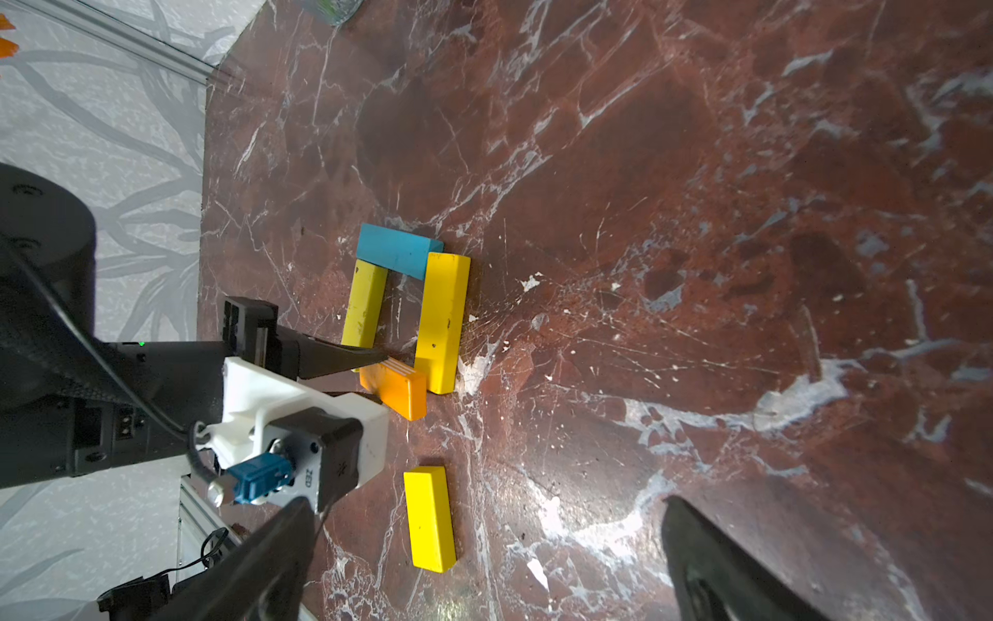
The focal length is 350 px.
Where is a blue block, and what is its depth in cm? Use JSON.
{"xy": [397, 250], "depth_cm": 27.4}
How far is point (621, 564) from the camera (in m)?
0.180
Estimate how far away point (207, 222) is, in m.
0.619
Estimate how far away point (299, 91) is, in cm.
41.7
